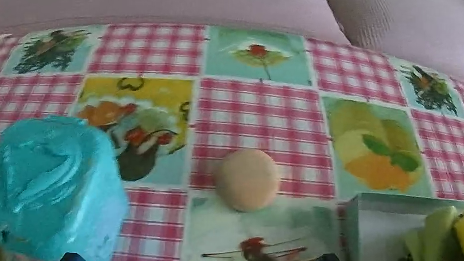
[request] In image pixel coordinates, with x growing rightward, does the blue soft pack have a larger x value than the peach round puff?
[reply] No.
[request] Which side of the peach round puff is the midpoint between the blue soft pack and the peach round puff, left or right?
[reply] Left.
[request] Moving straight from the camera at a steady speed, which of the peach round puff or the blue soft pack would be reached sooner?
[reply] The blue soft pack.
